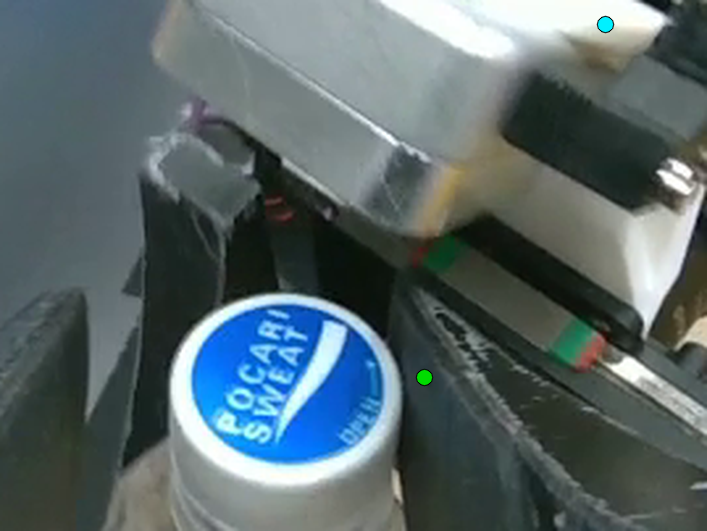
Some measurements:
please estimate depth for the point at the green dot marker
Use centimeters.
11.9 cm
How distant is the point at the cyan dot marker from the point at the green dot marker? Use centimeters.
4.3 cm
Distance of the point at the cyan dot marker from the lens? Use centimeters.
11.1 cm
